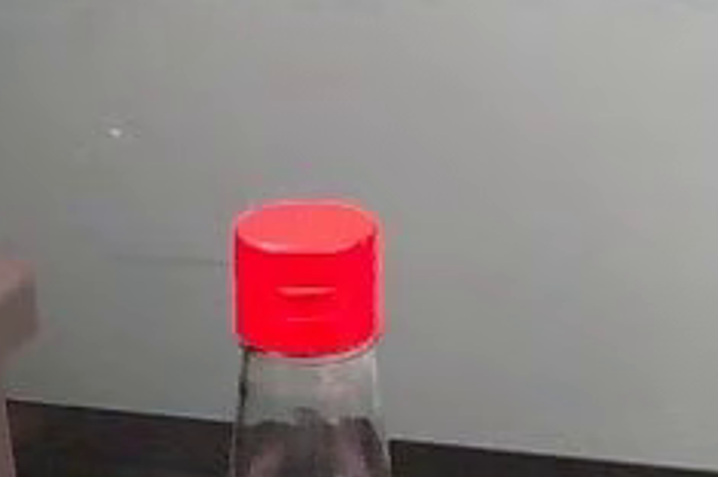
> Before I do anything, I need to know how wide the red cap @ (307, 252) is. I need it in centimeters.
2.9 centimeters.
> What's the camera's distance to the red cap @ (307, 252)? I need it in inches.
9.4 inches.
